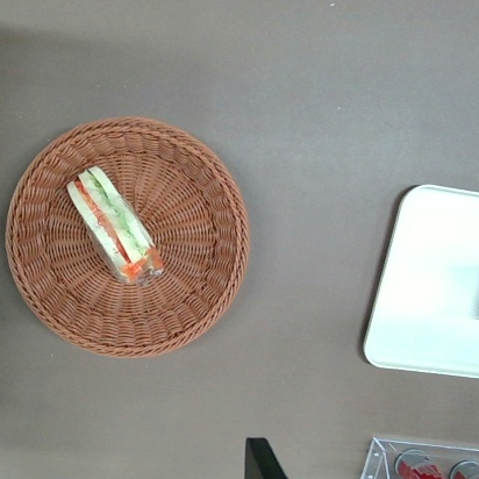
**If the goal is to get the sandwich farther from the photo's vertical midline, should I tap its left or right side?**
Right

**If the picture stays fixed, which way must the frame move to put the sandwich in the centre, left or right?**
Left

